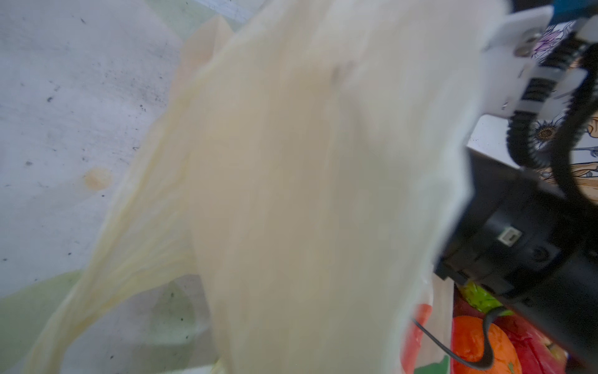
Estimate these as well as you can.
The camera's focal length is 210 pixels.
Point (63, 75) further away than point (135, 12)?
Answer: no
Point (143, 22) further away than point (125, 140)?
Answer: yes
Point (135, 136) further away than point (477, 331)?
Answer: no
